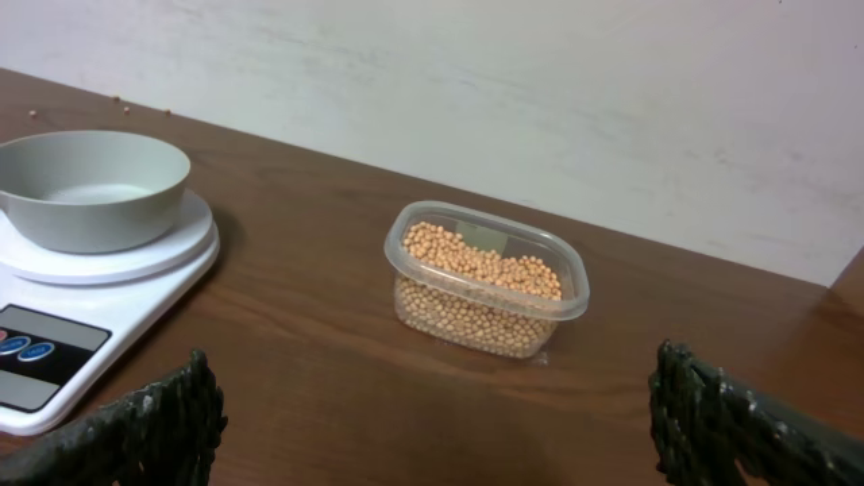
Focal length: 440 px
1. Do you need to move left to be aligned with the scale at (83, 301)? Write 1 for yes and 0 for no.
1
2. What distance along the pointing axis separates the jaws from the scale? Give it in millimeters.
around 160 millimetres
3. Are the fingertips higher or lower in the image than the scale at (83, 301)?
lower
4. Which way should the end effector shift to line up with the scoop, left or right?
left
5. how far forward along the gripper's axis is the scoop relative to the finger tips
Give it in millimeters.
around 257 millimetres
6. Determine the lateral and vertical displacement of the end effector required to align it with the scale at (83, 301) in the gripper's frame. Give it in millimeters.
left 219 millimetres, down 78 millimetres
